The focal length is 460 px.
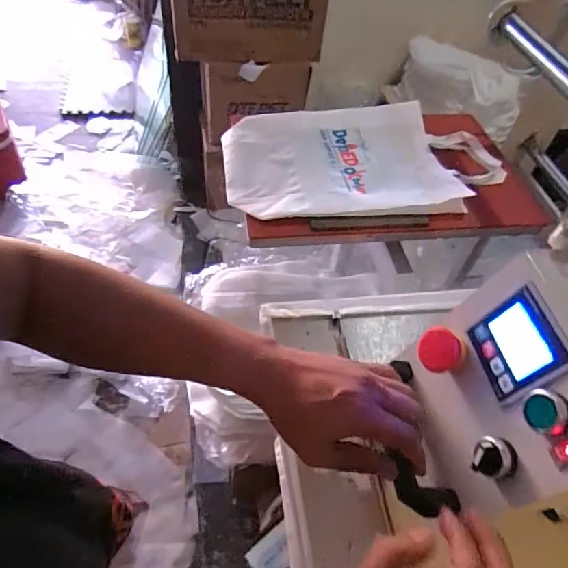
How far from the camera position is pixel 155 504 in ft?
4.601

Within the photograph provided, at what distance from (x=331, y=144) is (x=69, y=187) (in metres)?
1.766

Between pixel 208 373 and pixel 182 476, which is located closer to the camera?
pixel 208 373

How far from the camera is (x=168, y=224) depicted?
2.147 metres

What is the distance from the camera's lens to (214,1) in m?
1.587

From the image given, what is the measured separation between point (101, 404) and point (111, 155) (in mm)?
1412

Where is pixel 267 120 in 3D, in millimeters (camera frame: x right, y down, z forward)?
(-39, -382, 1070)

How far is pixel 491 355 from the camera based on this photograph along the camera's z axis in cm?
36.5

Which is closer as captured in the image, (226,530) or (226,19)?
(226,530)

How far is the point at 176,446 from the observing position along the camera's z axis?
1.496m

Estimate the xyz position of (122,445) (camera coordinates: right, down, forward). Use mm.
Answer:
(-539, 539, 1527)

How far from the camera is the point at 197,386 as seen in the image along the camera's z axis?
986 millimetres

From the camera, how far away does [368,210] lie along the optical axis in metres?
0.882

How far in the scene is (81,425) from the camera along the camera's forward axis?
156.1 centimetres

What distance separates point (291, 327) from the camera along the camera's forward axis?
550 millimetres

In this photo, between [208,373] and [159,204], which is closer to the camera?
[208,373]

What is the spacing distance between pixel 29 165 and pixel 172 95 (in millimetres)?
867

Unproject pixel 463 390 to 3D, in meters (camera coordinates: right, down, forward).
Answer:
(0.152, 0.090, 0.385)

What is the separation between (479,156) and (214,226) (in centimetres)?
127.5

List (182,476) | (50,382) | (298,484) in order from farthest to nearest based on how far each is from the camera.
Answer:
(50,382)
(182,476)
(298,484)

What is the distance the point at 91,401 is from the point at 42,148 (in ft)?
5.036

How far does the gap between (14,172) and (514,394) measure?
222.5 cm

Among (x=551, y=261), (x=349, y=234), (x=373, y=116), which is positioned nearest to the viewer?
(x=551, y=261)
